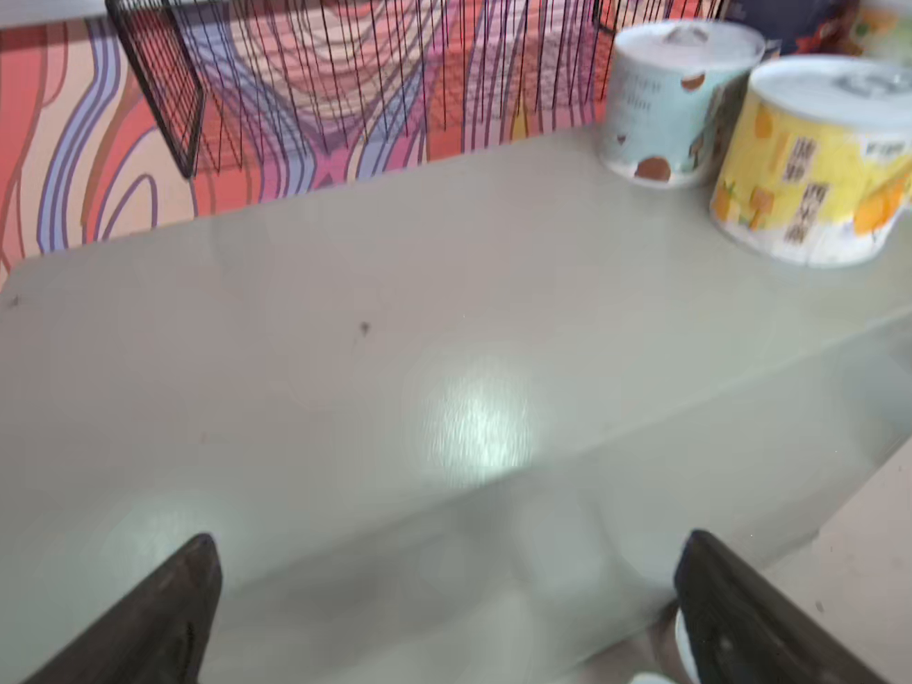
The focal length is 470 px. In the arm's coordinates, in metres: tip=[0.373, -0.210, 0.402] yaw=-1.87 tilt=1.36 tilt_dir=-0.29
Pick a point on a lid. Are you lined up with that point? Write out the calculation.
Lid: at (867, 94)
Going straight down, the gripper lands at: (450, 642)
Error right in the image ≈ 0.176 m
Error up in the image ≈ 0.156 m
Image right, in the arm's axes = (cos(yaw), sin(yaw)) = (cos(-1.87), sin(-1.87)) = (-0.295, -0.956)
Image up, in the arm's axes = (-sin(yaw), cos(yaw)) = (0.956, -0.295)
Move = error right × image right + error up × image up = 0.176 × (-0.295, -0.956) + 0.156 × (0.956, -0.295) = (0.097, -0.214) m
Goal = tip + move = (0.373, -0.210) + (0.097, -0.214) = (0.470, -0.424) m
Length of the move = √(0.097² + (-0.214)²) = 0.235 m
Lined up (within 0.02 m)? 0.235 ≥ 0.02, so no
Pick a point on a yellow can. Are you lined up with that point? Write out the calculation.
Yellow can: at (839, 129)
Going straight down, the gripper lands at: (450, 642)
Error right in the image ≈ 0.153 m
Error up in the image ≈ 0.133 m
Image right, in the arm's axes = (cos(yaw), sin(yaw)) = (cos(-1.87), sin(-1.87)) = (-0.295, -0.956)
Image up, in the arm's axes = (-sin(yaw), cos(yaw)) = (0.956, -0.295)
Move = error right × image right + error up × image up = 0.153 × (-0.295, -0.956) + 0.133 × (0.956, -0.295) = (0.082, -0.186) m
Goal = tip + move = (0.373, -0.210) + (0.082, -0.186) = (0.455, -0.396) m
Length of the move = √(0.082² + (-0.186)²) = 0.203 m
Lined up (within 0.02 m)? 0.203 ≥ 0.02, so no
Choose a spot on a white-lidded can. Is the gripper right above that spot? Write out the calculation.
White-lidded can: at (681, 69)
Going straight down, the gripper lands at: (450, 642)
Error right in the image ≈ 0.120 m
Error up in the image ≈ 0.204 m
Image right, in the arm's axes = (cos(yaw), sin(yaw)) = (cos(-1.87), sin(-1.87)) = (-0.295, -0.956)
Image up, in the arm's axes = (-sin(yaw), cos(yaw)) = (0.956, -0.295)
Move = error right × image right + error up × image up = 0.120 × (-0.295, -0.956) + 0.204 × (0.956, -0.295) = (0.160, -0.175) m
Goal = tip + move = (0.373, -0.210) + (0.160, -0.175) = (0.533, -0.385) m
Length of the move = √(0.160² + (-0.175)²) = 0.237 m
Lined up (within 0.02 m)? 0.237 ≥ 0.02, so no
